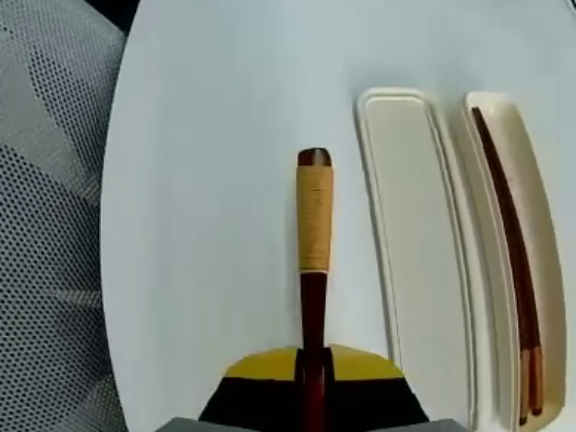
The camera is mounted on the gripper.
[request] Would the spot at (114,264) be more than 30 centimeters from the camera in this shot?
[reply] Nope.
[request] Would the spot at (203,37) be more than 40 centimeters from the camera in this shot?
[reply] Nope.
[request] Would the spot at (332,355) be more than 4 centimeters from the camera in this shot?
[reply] Yep.
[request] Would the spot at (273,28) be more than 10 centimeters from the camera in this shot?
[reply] Yep.
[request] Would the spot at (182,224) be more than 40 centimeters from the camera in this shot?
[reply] Nope.
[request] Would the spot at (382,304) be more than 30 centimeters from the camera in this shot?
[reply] Nope.
